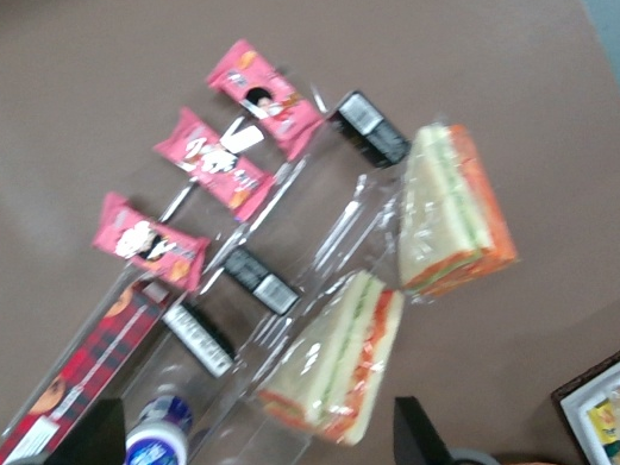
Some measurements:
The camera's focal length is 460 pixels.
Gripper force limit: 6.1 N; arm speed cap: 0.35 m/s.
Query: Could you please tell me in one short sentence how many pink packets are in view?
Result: There are three pink packets in view.
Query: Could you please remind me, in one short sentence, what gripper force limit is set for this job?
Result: The gripper force limit is 6.1 N.
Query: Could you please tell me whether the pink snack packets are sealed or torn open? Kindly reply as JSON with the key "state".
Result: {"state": "sealed"}
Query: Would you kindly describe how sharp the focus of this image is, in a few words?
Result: Slightly soft and blurry.
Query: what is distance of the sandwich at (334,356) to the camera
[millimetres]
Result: 332 mm
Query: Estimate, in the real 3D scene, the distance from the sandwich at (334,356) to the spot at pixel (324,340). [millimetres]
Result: 18 mm
